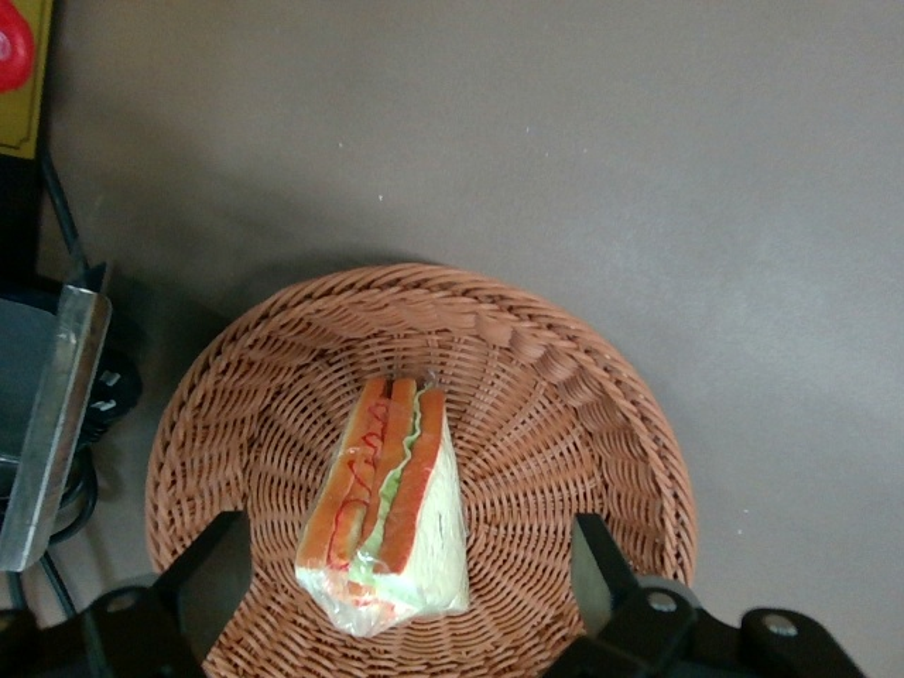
Query: Sideways distance, fingertips to the basket at (565, 424) in metres? Just the number. Positive means left.
Result: -0.076
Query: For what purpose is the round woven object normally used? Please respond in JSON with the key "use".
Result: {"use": "holding or carrying items"}
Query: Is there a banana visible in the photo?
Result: No, there is not.
Query: How far off is the sandwich at (384, 503) from whoever took this picture in metres? Just the number.
Result: 0.230
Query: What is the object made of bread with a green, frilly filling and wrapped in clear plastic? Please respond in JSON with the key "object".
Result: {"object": "sandwich"}
Query: How far must the arm move sideways so the gripper is aligned with the sandwich at (384, 503) in metres? Just the number. Use signs: + is left.
Result: +0.017
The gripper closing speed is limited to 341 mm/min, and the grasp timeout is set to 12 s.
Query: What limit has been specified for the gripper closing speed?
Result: 341 mm/min
